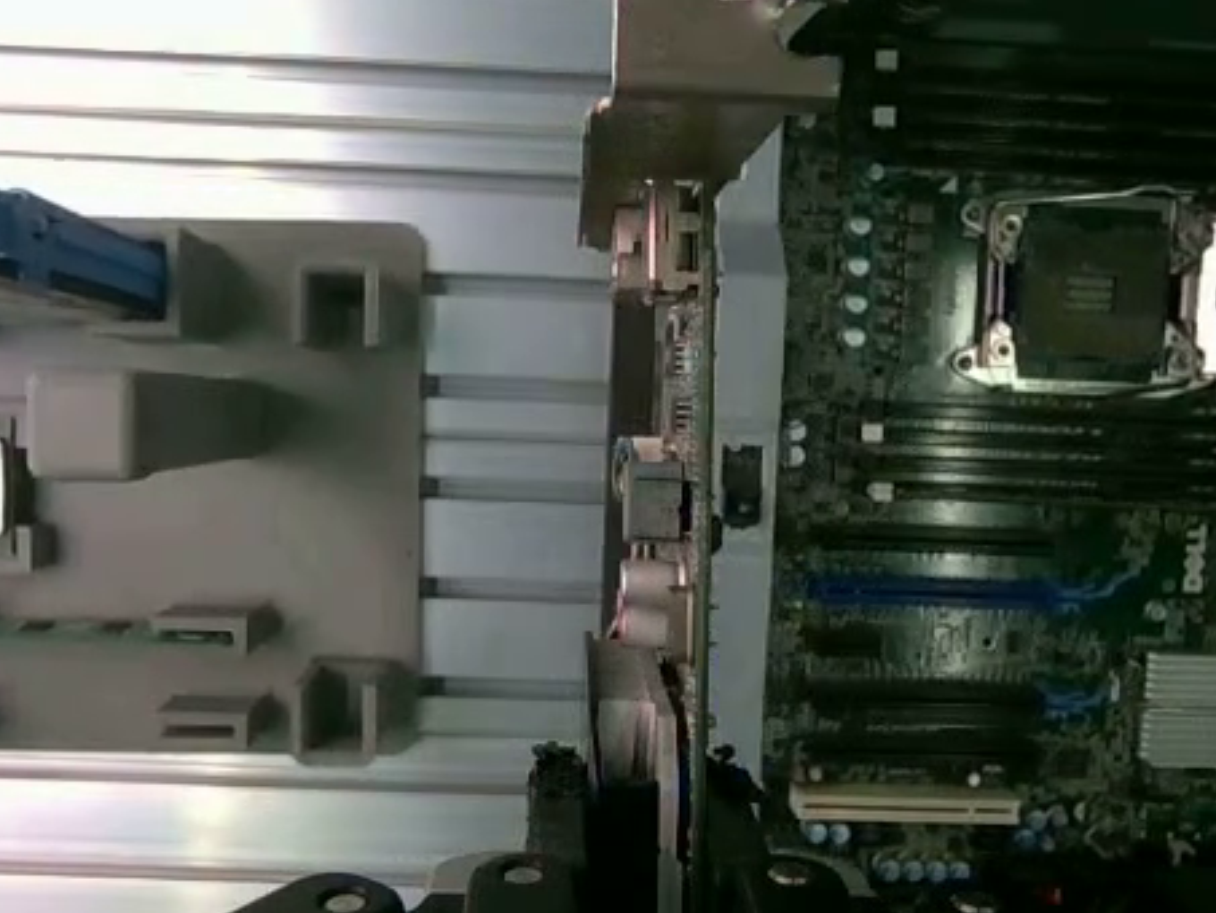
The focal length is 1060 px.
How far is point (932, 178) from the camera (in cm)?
39.5
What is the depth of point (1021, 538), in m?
0.40
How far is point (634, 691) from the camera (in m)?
0.14
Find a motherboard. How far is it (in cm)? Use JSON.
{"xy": [1112, 527], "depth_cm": 40.5}
